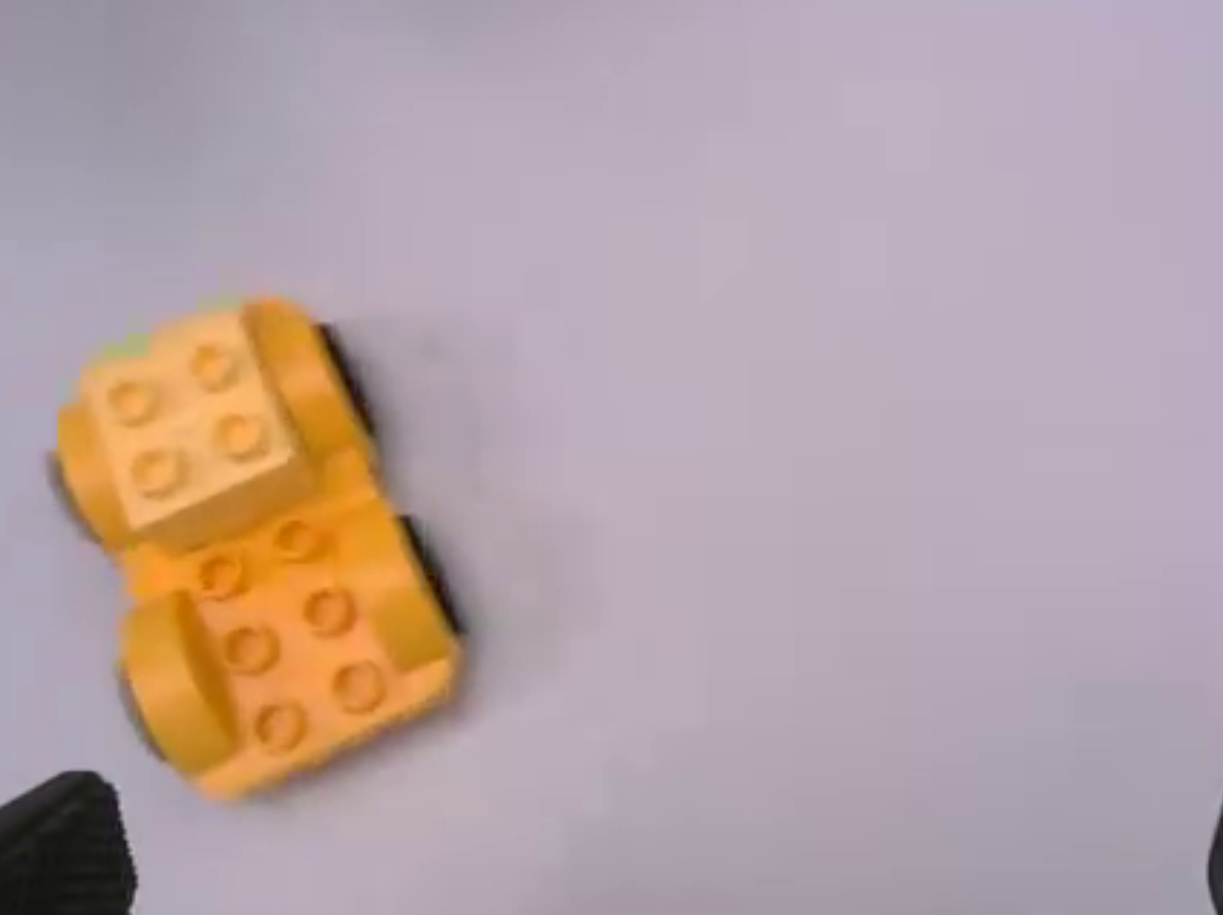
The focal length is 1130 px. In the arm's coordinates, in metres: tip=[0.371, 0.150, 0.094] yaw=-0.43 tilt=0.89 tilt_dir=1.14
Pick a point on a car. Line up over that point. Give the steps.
Car: at (251, 548)
Where the gripper would land: (669, 896)
Offset right in the image ≈ -0.081 m
Offset up in the image ≈ 0.062 m
Image right, in the arm's axes = (cos(yaw), sin(yaw)) = (cos(-0.43), sin(-0.43)) = (0.909, -0.417)
Image up, in the arm's axes = (-sin(yaw), cos(yaw)) = (0.417, 0.909)
Move = offset right * image right + offset up * image up = -0.081 * (0.909, -0.417) + 0.062 * (0.417, 0.909) = (-0.048, 0.090) m
Goal = tip + move = (0.371, 0.150) + (-0.048, 0.090) = (0.323, 0.240) m
Distance to move = sqrt((-0.048)^2 + 0.090^2) = 0.102 m
Lined up before moving (within 0.02 m)? 0.102 >= 0.02, so no
